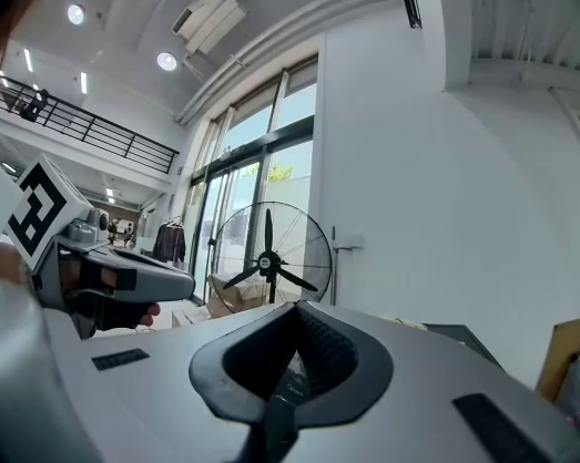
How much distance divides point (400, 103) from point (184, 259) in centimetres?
402.3

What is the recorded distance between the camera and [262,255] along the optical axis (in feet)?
3.489

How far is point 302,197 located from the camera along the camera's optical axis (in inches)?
69.05

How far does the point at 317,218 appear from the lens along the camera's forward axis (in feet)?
3.993

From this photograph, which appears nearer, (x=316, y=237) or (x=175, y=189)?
(x=316, y=237)

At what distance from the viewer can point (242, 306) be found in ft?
4.253

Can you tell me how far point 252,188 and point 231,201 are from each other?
0.491m

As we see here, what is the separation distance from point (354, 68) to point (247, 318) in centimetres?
218.9

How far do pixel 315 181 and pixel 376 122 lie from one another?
679 millimetres

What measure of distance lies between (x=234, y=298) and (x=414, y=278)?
1.275m

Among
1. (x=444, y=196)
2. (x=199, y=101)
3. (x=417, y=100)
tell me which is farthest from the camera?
(x=199, y=101)

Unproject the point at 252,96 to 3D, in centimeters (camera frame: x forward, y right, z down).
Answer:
(303.3, -88.8, -297.8)

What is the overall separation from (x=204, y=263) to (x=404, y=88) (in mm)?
3417

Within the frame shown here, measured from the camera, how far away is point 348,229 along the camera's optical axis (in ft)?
3.499

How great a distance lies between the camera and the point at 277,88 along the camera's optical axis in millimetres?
2349

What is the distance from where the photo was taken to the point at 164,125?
360.0cm

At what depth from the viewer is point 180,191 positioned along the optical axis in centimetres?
355.2

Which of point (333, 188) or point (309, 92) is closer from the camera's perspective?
point (333, 188)

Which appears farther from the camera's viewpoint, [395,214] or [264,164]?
[264,164]

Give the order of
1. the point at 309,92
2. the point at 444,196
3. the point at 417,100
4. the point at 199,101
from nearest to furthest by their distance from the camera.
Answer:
the point at 444,196 → the point at 417,100 → the point at 309,92 → the point at 199,101

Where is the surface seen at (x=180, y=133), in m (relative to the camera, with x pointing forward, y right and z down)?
(4.036, -3.325, -2.846)

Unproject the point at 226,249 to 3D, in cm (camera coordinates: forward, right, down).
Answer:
(228.8, -88.5, 26.2)

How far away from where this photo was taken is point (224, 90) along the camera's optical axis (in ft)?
9.856
